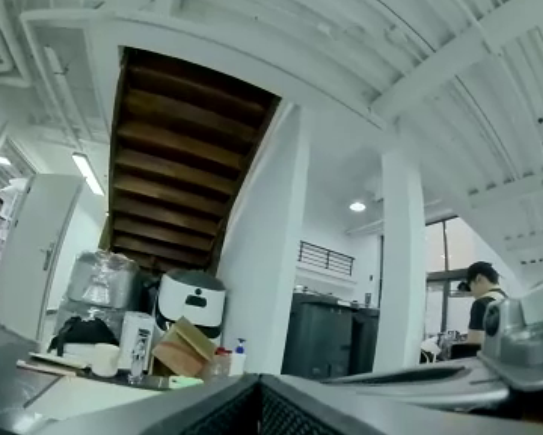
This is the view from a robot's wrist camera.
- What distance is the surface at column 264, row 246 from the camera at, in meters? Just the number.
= 1.55
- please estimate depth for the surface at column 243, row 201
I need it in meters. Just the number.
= 2.58
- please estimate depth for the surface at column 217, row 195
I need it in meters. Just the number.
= 2.37
